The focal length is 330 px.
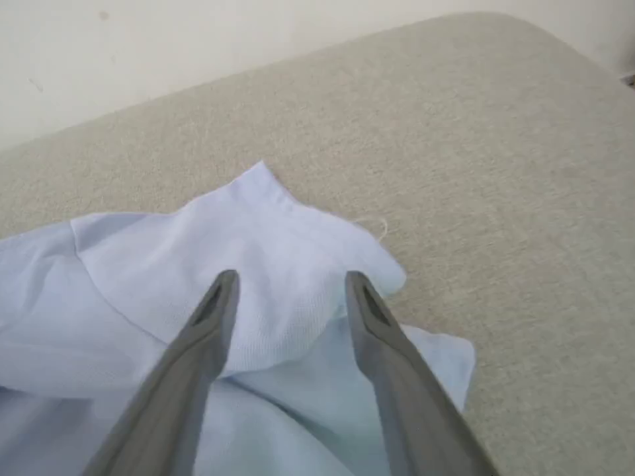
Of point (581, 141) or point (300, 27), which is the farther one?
point (300, 27)

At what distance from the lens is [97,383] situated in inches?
5.83

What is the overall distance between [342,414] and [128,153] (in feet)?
0.84

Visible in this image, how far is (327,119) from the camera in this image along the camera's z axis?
25.9 cm

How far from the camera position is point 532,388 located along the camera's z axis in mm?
147

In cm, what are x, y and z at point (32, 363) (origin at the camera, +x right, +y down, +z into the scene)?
(-14.2, 6.3, 14.9)

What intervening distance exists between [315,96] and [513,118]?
15.2 centimetres

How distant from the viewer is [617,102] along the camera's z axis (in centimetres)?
23.9

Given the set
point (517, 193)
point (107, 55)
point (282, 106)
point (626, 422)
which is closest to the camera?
point (626, 422)

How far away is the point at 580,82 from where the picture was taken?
10.12 inches

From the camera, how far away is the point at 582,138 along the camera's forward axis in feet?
0.73

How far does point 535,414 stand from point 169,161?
0.27 metres

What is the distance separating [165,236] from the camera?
0.630 ft

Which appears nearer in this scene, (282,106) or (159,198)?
(159,198)

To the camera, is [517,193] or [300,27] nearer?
[517,193]

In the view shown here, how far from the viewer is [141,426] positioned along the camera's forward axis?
5.9cm

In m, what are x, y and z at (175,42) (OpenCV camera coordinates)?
(-0.181, -0.250, 0.399)

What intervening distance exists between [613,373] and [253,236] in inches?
7.16

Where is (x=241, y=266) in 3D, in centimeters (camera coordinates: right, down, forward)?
(-4.1, 1.6, 17.4)

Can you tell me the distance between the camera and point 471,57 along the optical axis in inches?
11.52

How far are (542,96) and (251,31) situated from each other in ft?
1.14

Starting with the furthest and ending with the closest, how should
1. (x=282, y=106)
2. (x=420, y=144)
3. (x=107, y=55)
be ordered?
(x=107, y=55), (x=282, y=106), (x=420, y=144)

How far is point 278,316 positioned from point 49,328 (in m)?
0.12
